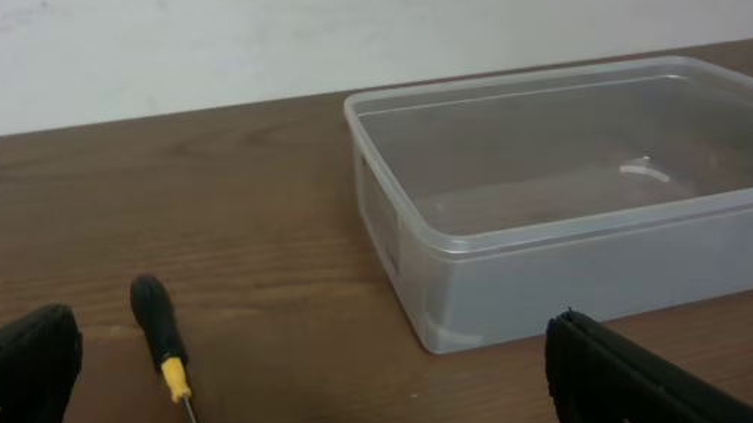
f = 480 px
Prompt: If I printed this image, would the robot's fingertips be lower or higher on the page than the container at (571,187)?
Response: In the image, the robot's fingertips appear lower than the container at (571,187).

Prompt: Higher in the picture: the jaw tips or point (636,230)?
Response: In the picture, point (636,230) appears higher than the jaw tips.

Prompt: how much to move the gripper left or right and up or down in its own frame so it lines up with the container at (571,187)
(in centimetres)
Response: Move 22.6 cm right and 13.0 cm down.

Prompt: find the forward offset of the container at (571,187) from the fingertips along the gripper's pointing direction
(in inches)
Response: Looks like 11.7 in.

